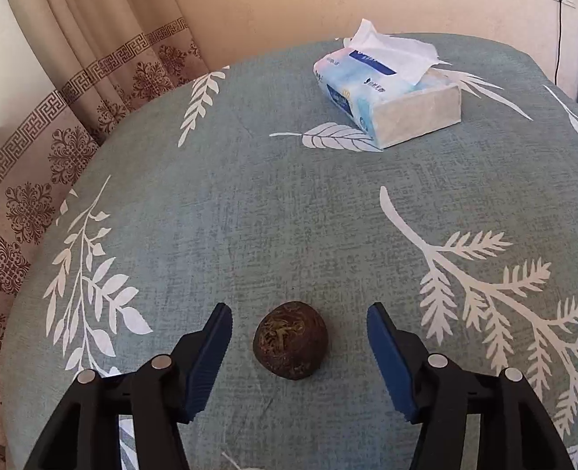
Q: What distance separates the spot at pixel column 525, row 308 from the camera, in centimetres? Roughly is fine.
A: It's roughly 11 centimetres from the lens.
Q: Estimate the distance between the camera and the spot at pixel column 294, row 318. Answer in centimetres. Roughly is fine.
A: It's 13 centimetres away.
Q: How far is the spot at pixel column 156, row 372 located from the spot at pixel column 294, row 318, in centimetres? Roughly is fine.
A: About 8 centimetres.
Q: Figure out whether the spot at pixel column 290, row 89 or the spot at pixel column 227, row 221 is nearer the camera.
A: The spot at pixel column 227, row 221 is nearer.
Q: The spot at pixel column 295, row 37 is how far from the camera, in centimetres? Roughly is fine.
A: It's 79 centimetres away.
